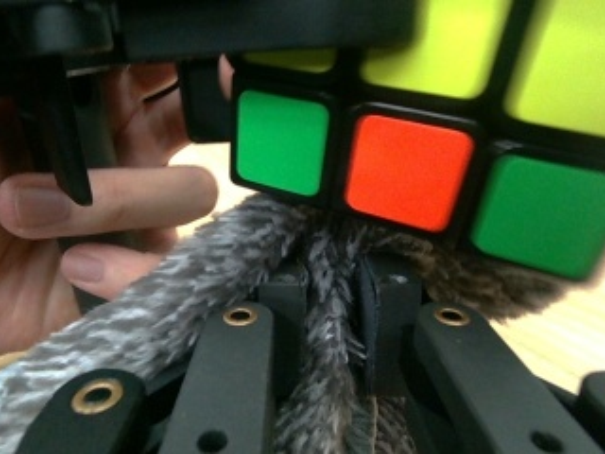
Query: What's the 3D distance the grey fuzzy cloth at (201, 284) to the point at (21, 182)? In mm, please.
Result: 75 millimeters
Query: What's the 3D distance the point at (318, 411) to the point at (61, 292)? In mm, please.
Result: 126 millimeters
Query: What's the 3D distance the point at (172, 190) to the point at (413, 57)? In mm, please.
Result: 89 millimeters
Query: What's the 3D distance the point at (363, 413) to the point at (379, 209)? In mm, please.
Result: 43 millimeters
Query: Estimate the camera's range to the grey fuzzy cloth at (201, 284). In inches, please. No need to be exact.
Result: 3 inches
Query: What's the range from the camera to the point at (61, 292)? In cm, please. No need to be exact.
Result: 15 centimeters
